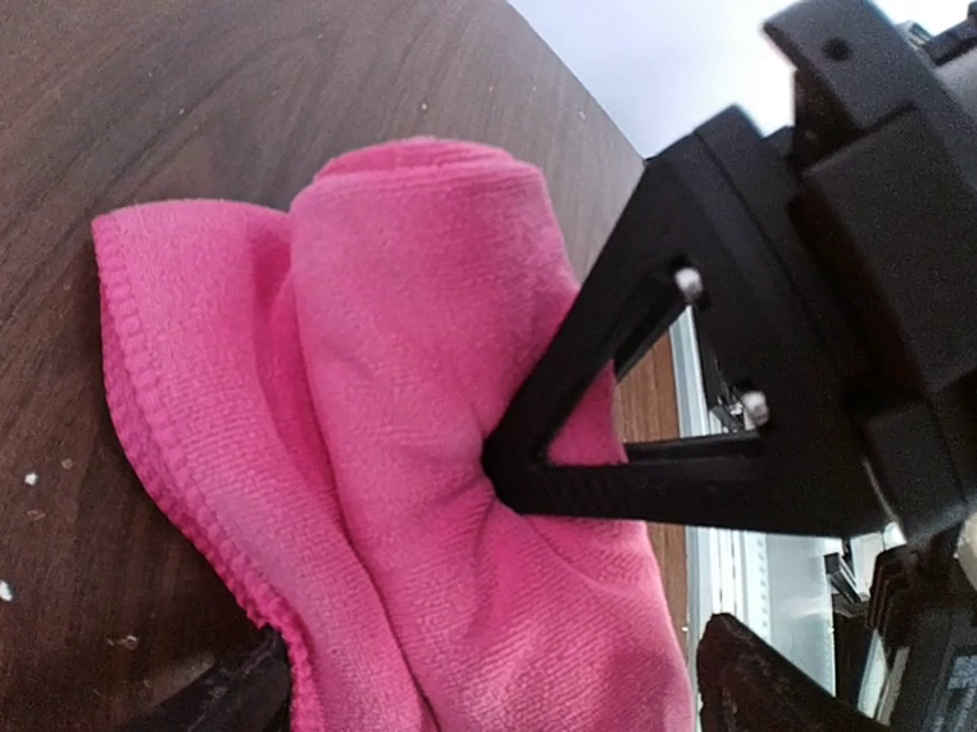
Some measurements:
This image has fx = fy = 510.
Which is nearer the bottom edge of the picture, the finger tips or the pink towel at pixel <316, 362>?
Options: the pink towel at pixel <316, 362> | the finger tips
the finger tips
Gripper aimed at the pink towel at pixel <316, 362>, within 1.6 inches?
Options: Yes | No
No
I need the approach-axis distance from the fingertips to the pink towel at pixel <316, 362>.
0.9 inches
